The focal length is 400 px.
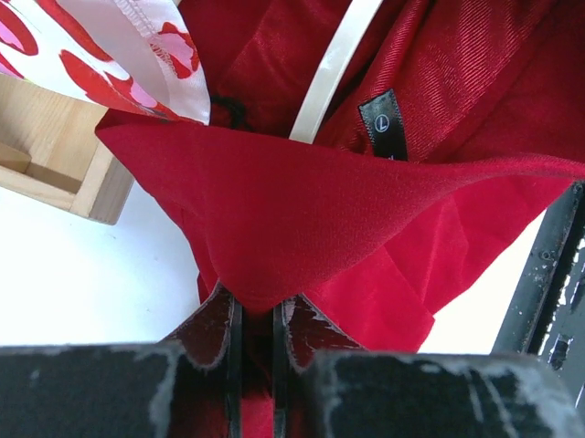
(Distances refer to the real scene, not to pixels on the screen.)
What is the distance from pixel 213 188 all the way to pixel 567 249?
351 mm

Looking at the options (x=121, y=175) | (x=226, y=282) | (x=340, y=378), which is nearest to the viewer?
(x=340, y=378)

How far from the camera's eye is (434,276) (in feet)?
0.99

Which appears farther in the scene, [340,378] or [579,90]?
[579,90]

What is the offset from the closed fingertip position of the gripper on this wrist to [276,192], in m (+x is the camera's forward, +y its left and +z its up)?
(-0.054, -0.009, 0.026)

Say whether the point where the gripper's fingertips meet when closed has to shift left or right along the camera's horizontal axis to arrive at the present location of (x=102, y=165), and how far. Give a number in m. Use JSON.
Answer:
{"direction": "left", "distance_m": 0.129}

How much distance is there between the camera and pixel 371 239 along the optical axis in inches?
3.62

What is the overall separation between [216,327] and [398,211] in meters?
0.05

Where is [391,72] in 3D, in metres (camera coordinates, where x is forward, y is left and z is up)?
(0.110, -0.027, 0.040)

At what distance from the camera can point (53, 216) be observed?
33.0 centimetres

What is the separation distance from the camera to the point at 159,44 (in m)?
0.13

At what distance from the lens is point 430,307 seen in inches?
12.09

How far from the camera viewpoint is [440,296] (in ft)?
1.01

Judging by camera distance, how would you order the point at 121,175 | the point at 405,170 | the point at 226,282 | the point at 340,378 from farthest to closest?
the point at 121,175 > the point at 226,282 > the point at 405,170 > the point at 340,378

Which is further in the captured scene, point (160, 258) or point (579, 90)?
point (160, 258)

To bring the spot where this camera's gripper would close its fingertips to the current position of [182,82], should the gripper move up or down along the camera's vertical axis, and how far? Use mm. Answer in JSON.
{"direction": "up", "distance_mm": 69}

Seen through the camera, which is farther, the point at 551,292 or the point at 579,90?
the point at 551,292

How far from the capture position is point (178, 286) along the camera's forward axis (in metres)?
0.33

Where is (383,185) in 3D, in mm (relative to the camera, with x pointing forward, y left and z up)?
(86, -19, 7)

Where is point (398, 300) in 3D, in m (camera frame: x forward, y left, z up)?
(0.282, -0.073, -0.057)

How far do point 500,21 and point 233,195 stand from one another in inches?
3.22

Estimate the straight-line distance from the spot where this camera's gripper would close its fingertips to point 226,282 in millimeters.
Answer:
45

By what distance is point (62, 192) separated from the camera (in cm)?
28.1

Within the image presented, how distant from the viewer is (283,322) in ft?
0.29

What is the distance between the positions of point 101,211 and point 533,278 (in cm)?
35.7

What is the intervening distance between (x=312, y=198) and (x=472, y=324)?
0.30m

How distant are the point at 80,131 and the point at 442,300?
0.33 metres
